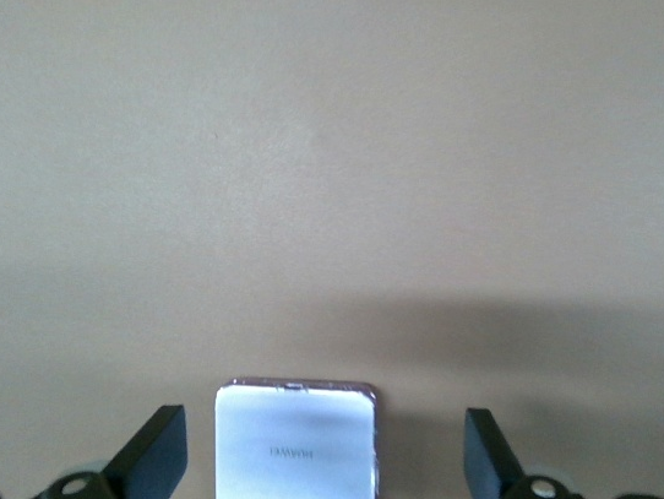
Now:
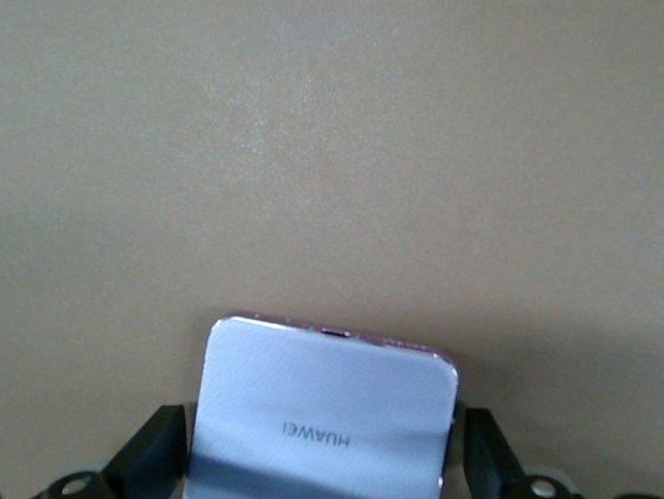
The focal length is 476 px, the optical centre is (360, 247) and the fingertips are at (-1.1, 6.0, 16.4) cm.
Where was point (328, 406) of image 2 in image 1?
[296, 434]
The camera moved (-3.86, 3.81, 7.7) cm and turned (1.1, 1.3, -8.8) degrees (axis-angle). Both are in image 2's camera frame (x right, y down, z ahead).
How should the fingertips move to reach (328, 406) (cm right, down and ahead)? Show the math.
Same point in image 1: (296, 434)
Lens distortion: small
Corrected for the turn = (296, 434) rotated by (-1.1, -1.3, 8.8) degrees = (256, 432)
Shift in x = 256 - 328 = -72 px
Pixels from centre = 256 - 360 = -104 px
Depth = (focal length × move right - pixels from centre × move ahead) / shift = (476 × (-3.86) - (-104) × 7.7) / (-72) = (-1837.36 - (-800.8)) / (-72) = -1036.56 / (-72) = 14.4 cm
Right of the camera = (x - centre x) × depth / focal length = (328 - 360) × 14.4 / 476 = -1.0 cm
Down from the camera = (y - centre y) × depth / focal length = (406 - 247) × 14.4 / 476 = 4.8 cm
From the fingertips = (right, down, depth) - fingertips = (-1.0, 4.8, 14.4) - (-1.1, 6.0, 16.4) = (0.1, -1.2, -2.0) cm
Between the fingers? maybe
